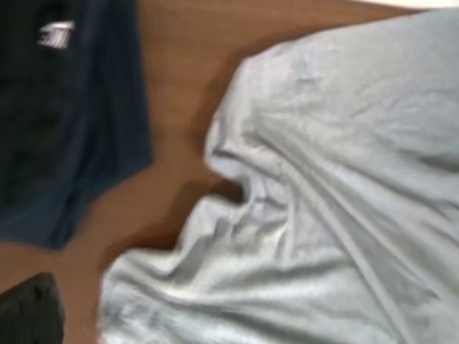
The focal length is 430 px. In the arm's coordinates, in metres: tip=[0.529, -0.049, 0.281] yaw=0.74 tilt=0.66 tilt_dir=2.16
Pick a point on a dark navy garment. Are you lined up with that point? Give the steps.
Dark navy garment: pixel (0, 128)
Going straight down, the gripper lands at: (232, 244)
Error right in the picture ≈ -0.181 m
Error up in the picture ≈ 0.087 m
Picture right, in the arm's axes = (cos(yaw), sin(yaw)) = (cos(0.74), sin(0.74)) = (0.738, 0.674)
Picture up, in the arm's axes = (-sin(yaw), cos(yaw)) = (-0.674, 0.738)
Move = error right * picture right + error up * picture up = -0.181 * (0.738, 0.674) + 0.087 * (-0.674, 0.738) = (-0.192, -0.058) m
New position = tip + move = (0.529, -0.049) + (-0.192, -0.058) = (0.337, -0.107) m
Length of the move = sqrt((-0.192)^2 + (-0.058)^2) = 0.201 m
Lined up (within 0.02 m)? 0.201 >= 0.02, so no
